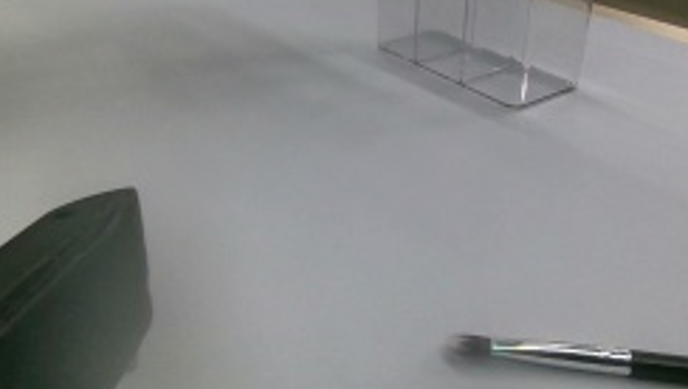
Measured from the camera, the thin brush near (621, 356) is 17.5 cm away.
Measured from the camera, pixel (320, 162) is 28.7 cm away.
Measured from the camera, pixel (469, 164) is 28.0 cm away.
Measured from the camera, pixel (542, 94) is 33.6 cm away.
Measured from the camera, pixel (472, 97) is 34.1 cm away.
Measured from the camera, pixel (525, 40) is 30.5 cm away.
